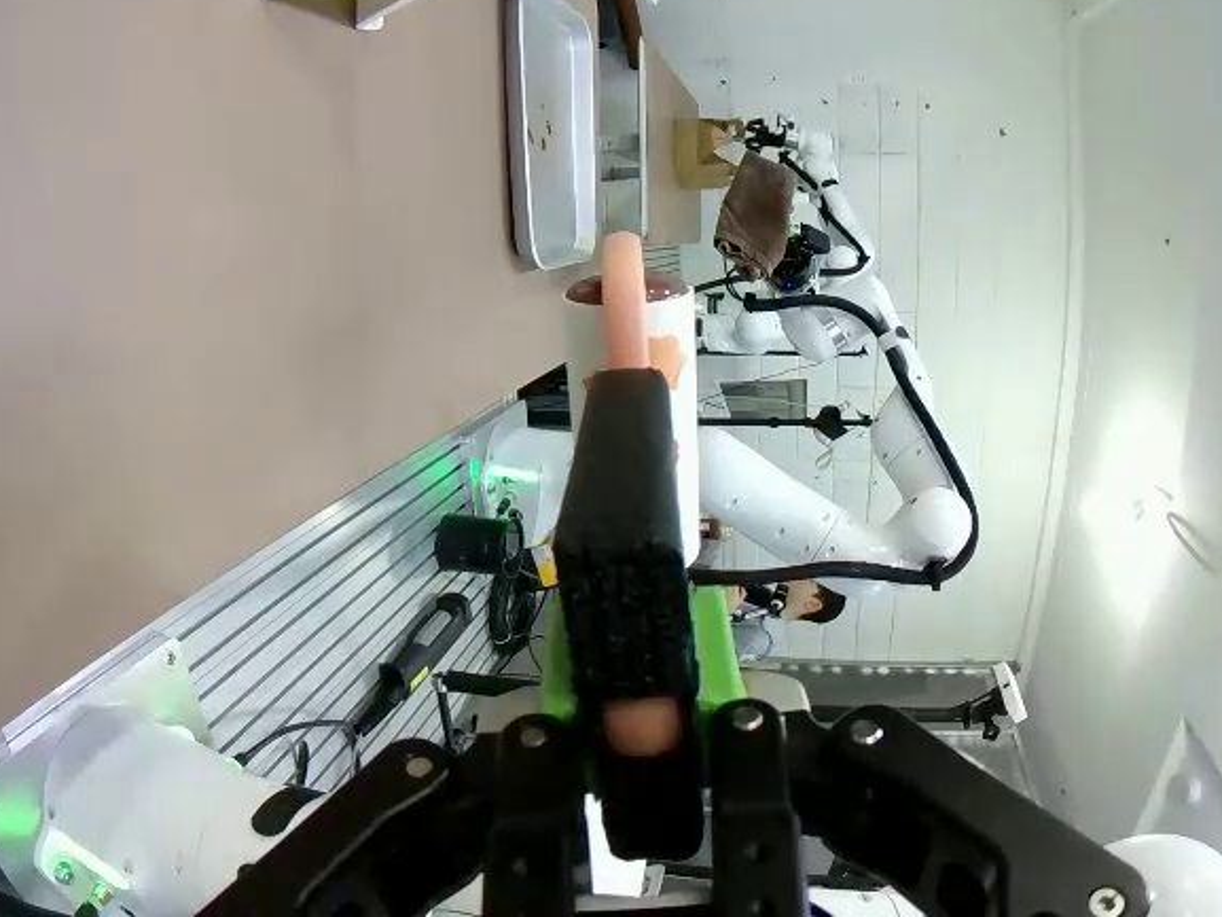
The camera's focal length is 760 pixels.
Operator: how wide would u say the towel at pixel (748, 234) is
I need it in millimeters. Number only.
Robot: 91
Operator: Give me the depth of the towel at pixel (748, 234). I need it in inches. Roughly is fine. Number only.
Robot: 38
